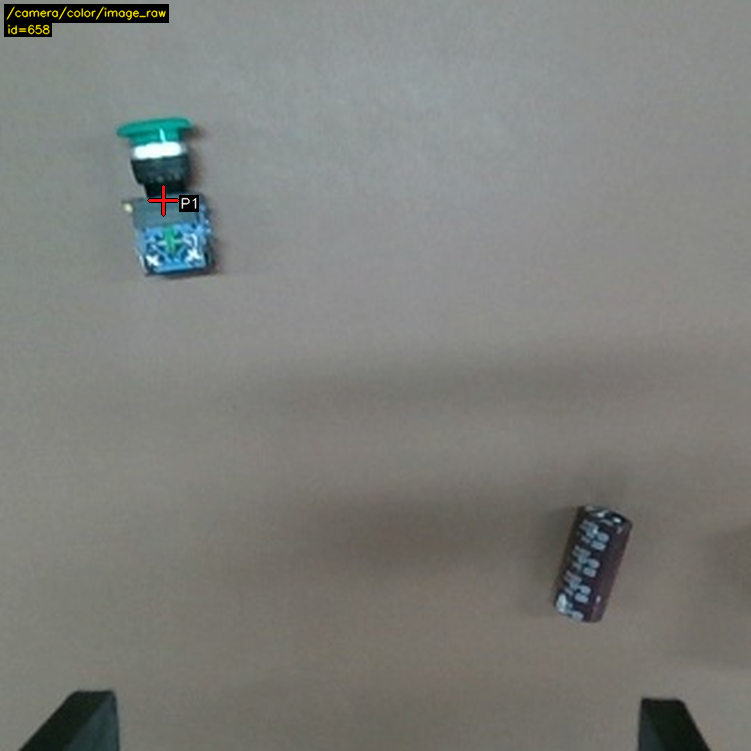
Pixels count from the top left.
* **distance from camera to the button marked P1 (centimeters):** 46
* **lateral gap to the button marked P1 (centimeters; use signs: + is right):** -13
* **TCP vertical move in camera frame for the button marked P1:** up
